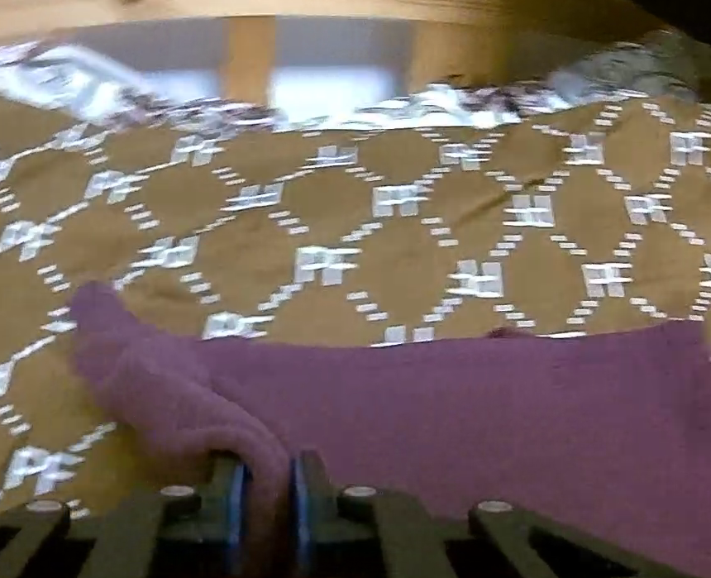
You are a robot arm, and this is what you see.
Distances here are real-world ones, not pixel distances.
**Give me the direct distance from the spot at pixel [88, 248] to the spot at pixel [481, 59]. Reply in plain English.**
The distance is about 44.6 cm.

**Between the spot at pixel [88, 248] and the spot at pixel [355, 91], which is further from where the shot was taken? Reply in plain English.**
That's the spot at pixel [355, 91].

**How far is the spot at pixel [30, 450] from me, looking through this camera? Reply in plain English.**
Around 28.7 cm.

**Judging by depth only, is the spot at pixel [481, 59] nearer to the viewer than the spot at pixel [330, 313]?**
no

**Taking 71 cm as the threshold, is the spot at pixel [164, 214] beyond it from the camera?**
no

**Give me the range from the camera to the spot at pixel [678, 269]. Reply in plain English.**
Roughly 41.2 cm.

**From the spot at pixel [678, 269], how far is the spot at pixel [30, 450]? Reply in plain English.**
Just about 44.5 cm.

